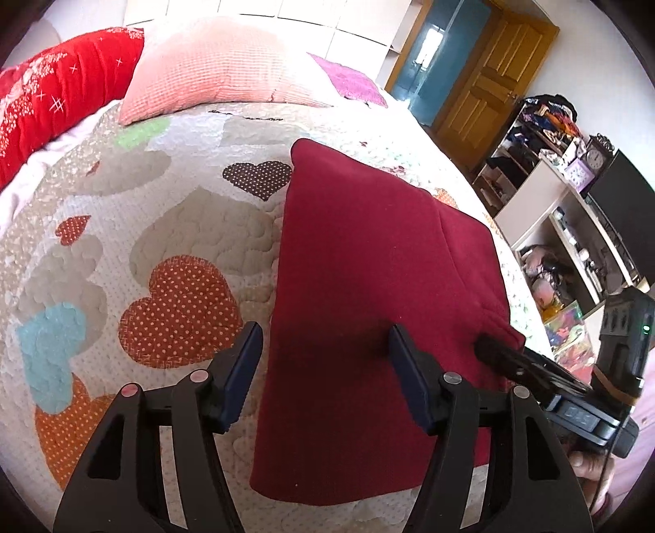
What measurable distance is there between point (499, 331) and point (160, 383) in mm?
227

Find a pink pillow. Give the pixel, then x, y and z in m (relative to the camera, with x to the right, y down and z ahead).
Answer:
[221, 66], at (-0.163, -0.322, 0.280)

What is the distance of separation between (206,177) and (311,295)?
0.632ft

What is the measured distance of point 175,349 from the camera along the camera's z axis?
136 mm

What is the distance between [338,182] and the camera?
7.09 inches

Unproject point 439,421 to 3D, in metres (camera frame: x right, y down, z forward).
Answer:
(0.035, 0.046, 0.061)

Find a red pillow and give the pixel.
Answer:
(53, 107)

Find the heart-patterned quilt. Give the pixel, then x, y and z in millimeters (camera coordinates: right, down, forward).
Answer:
[180, 230], at (-123, -33, 191)

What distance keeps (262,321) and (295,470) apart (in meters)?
0.103

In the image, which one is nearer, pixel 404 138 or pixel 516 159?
pixel 404 138

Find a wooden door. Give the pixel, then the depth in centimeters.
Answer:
(483,94), 177.9 centimeters

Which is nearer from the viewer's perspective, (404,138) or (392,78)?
(404,138)

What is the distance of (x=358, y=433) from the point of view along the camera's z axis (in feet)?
0.332

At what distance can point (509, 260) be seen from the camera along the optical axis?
320 mm

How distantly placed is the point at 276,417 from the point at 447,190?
0.394 meters

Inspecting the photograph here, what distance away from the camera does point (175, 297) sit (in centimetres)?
15.7

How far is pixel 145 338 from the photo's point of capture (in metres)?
0.132

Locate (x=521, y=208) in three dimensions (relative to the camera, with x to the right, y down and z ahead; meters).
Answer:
(1.252, -0.385, 1.213)

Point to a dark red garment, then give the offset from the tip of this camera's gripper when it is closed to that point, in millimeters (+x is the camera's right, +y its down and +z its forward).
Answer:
(369, 279), offset (26, -29, 13)

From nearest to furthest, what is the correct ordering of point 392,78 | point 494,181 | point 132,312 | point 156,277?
point 132,312 → point 156,277 → point 494,181 → point 392,78

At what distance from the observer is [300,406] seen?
0.349 ft

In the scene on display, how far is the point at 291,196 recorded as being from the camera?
17.2cm

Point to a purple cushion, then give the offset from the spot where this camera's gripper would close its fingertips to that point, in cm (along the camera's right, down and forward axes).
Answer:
(348, 82), offset (6.9, -56.0, 44.0)
